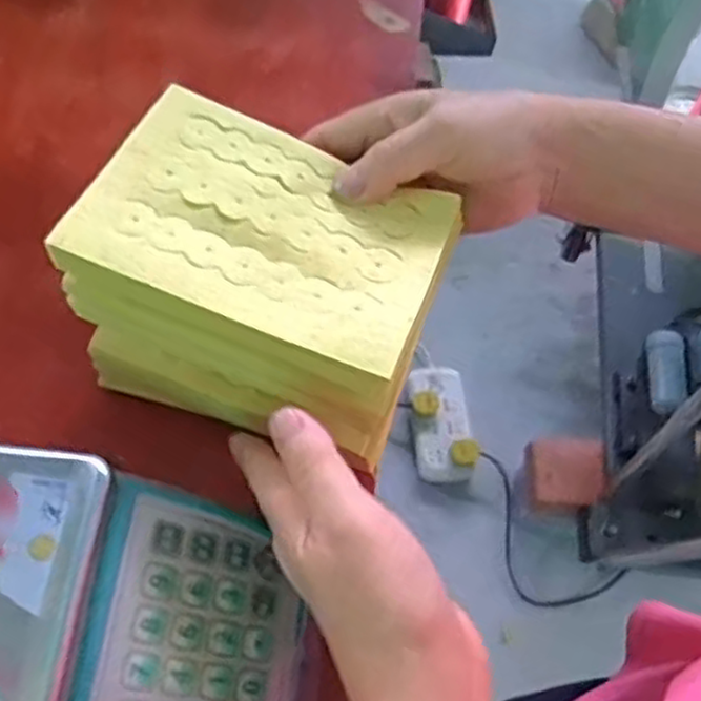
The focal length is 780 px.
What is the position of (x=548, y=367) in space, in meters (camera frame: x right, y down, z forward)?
(0.375, 0.032, 1.488)

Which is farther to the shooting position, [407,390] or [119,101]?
[407,390]

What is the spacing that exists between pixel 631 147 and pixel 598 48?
1.62 meters

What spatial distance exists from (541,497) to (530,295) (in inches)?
20.95

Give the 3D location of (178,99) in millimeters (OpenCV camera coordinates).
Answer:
(-86, -125, 387)

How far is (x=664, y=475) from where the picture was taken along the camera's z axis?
108.5 cm

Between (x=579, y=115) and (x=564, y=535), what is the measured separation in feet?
3.41

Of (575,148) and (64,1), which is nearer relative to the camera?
(575,148)

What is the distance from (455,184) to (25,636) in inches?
10.85

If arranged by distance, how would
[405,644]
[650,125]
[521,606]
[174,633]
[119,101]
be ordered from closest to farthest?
[405,644], [174,633], [650,125], [119,101], [521,606]

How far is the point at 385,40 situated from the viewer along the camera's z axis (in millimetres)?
573

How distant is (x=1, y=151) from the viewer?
509mm

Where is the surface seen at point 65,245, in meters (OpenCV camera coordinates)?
(-0.123, -0.046, 0.334)

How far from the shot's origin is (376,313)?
1.115ft

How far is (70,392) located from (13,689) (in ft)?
0.61

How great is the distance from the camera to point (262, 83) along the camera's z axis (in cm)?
55.3

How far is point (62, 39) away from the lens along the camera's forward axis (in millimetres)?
551

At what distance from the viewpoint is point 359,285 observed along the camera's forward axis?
1.153 feet

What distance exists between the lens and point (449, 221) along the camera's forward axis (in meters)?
0.38

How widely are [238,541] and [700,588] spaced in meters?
1.08

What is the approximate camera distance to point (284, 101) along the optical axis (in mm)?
553

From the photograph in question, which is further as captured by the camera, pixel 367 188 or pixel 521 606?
pixel 521 606

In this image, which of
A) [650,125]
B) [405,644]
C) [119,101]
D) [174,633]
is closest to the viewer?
[405,644]
